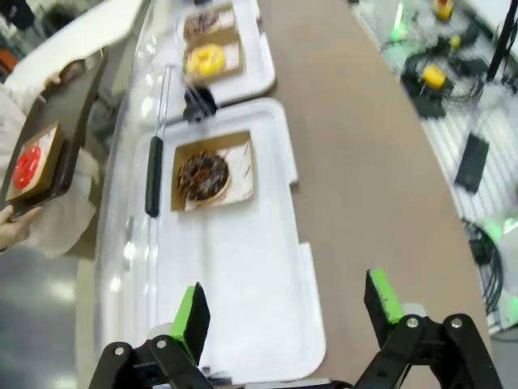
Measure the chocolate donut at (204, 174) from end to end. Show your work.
Actual size: about 9.0 cm
Endpoints: (178, 188), (227, 164)
Apparent size = sqrt((227 - 178)^2 + (188 - 164)^2) = 55 px
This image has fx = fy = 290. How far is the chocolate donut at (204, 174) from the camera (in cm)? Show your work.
Depth = focal length * actual size / apparent size = 290 * 9.0 / 55 = 47.5 cm
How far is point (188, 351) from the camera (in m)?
0.100
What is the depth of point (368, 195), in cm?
43.1
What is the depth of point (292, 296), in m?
0.392
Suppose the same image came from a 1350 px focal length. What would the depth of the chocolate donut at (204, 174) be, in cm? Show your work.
Depth = focal length * actual size / apparent size = 1350 * 9.0 / 55 = 220.9 cm
